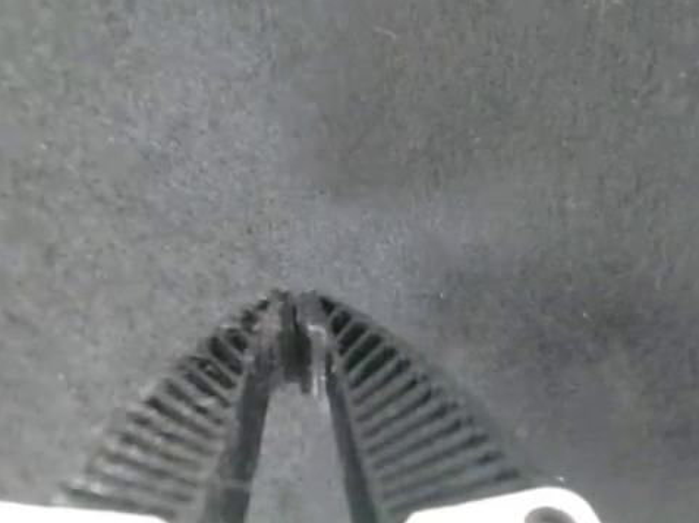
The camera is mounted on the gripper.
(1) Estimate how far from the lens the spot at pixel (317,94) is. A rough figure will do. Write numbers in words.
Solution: Fourteen centimetres
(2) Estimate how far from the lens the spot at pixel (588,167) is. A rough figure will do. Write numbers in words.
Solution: Fifteen centimetres
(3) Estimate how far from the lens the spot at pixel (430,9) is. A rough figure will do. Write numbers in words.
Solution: Fourteen centimetres
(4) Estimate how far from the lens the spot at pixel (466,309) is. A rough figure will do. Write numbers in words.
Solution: Sixteen centimetres
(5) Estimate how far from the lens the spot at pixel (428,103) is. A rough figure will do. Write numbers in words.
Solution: Fourteen centimetres
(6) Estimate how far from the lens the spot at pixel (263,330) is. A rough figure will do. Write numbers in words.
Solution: Twelve centimetres
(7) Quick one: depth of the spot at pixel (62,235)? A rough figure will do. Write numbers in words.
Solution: Fifteen centimetres
